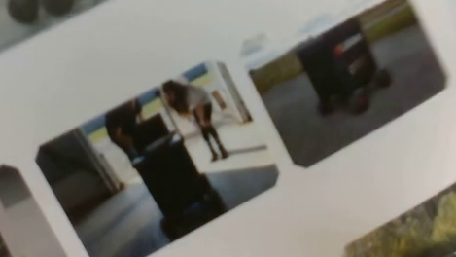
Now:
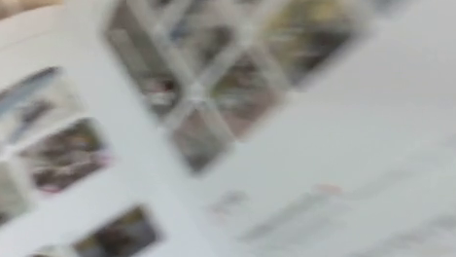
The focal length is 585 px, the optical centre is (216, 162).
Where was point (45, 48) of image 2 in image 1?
out of view
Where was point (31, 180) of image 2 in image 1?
out of view
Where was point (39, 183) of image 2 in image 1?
out of view
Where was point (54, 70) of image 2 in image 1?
out of view
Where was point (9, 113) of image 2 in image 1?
out of view
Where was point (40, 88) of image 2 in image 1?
out of view
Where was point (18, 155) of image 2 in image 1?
out of view
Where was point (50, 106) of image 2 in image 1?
out of view
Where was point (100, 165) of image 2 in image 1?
out of view
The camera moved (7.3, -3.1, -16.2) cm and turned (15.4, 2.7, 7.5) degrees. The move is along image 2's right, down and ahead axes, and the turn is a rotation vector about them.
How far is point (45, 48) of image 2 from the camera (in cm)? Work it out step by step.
In image 1: out of view, so can't triangulate
Depth ≈ 30.9 cm
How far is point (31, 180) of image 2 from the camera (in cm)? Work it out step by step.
In image 1: out of view, so can't triangulate
Depth ≈ 28.6 cm
